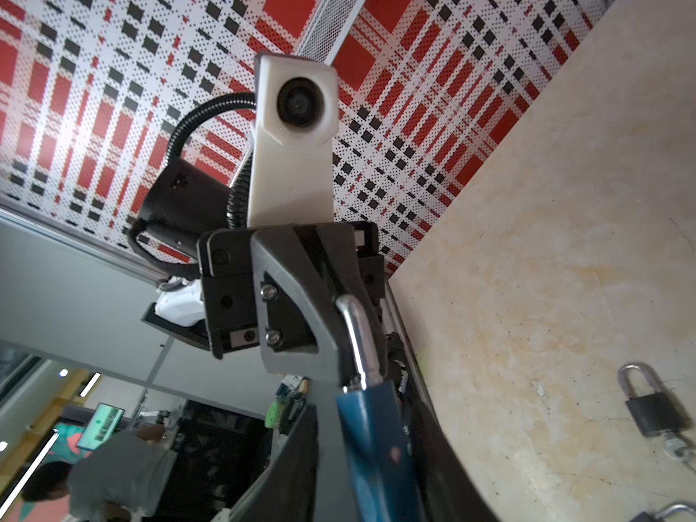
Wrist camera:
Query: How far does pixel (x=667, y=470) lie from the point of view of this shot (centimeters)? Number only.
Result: 24.0
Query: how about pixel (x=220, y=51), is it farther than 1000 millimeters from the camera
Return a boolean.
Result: False
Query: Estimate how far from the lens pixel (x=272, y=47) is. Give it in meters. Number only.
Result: 0.551
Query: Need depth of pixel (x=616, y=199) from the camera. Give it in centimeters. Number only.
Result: 36.6
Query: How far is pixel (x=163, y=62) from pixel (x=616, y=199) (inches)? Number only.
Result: 30.1
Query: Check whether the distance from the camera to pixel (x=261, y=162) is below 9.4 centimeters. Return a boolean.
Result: False
